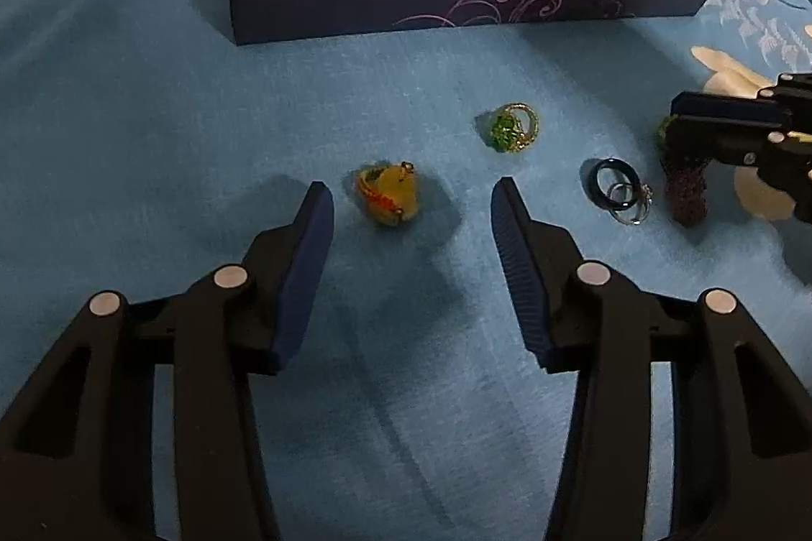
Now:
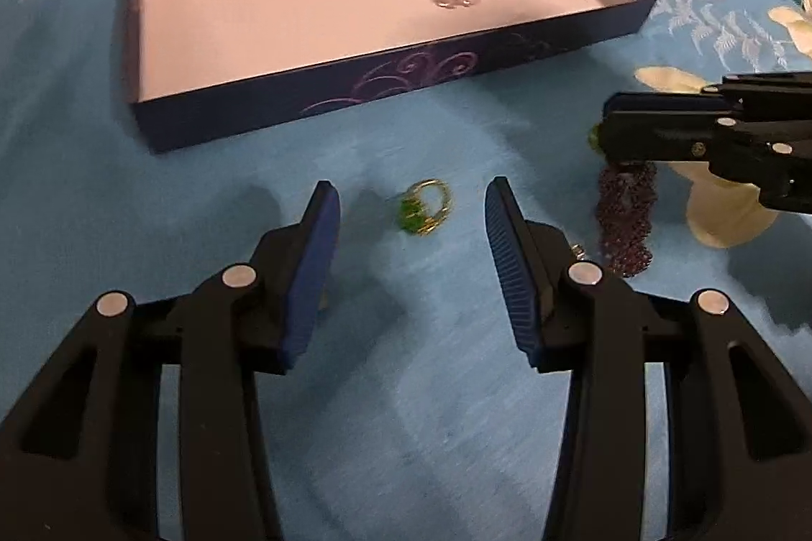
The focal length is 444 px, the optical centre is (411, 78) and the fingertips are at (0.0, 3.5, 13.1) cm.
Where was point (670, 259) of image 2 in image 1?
[721, 220]
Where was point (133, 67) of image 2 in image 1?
out of view
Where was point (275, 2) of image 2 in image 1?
out of view
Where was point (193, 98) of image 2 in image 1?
out of view
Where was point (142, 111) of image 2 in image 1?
out of view
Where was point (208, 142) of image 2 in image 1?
[296, 40]
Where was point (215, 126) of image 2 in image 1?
[305, 25]
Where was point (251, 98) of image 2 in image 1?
[346, 1]
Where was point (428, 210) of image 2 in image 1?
[521, 127]
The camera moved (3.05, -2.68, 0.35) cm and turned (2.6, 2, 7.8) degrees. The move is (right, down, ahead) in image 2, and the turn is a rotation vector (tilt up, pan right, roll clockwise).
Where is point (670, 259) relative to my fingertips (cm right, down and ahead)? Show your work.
Match in image 1: (721, 220)
Lens distortion: too large to triangulate
Depth: about 15.7 cm
Right of the camera: about 11.2 cm
Down from the camera: about 7.9 cm
From the fingertips = (right, down, depth) - fingertips = (11.2, 7.9, 15.7) - (0.0, 3.5, 13.1) = (11.2, 4.4, 2.6) cm
Between the fingers? no
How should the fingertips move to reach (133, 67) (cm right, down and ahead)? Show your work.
Match in image 1: out of view, so can't triangulate
Depth: about 15.4 cm
Right of the camera: about -11.3 cm
Down from the camera: about -0.5 cm
From the fingertips = (right, down, depth) - fingertips = (-11.3, -0.5, 15.4) - (0.0, 3.5, 13.1) = (-11.3, -4.0, 2.3) cm
Between the fingers? no
